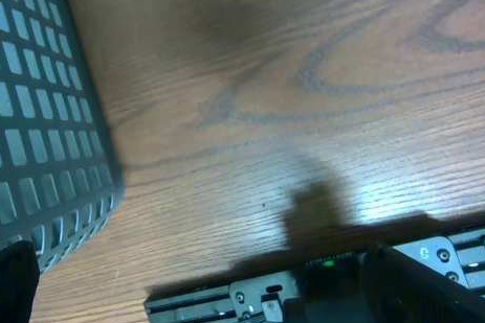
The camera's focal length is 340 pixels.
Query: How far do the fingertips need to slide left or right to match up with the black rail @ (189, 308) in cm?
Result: 0.7 to the left
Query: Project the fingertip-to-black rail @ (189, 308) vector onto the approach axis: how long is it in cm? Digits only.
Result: 17.3
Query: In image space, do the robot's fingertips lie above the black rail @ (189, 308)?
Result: yes
